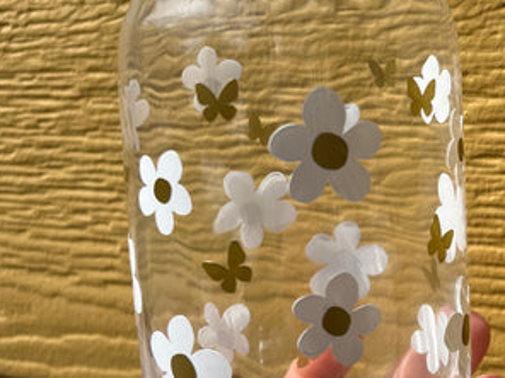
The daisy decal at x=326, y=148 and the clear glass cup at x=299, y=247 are 28 millimetres apart.
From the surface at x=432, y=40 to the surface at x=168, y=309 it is 81 millimetres.
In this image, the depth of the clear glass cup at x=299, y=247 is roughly 322 millimetres.
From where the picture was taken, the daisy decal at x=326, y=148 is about 304 millimetres away.
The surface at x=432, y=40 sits 321 millimetres from the camera.
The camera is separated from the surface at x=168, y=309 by 326 millimetres.
